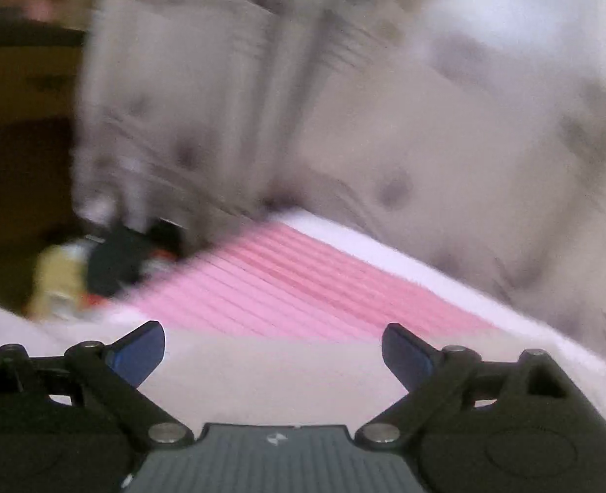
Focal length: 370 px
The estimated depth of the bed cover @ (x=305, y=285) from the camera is 36.0 cm.
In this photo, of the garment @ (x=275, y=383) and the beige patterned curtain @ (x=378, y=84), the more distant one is the beige patterned curtain.
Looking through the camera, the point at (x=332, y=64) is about 48.5 cm away.
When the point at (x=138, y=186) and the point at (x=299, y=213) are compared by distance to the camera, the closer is the point at (x=299, y=213).
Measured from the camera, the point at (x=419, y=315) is 37.8 cm away.
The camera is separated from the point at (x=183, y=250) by 75.4 cm.
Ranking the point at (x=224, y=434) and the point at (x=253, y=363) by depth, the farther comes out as the point at (x=253, y=363).
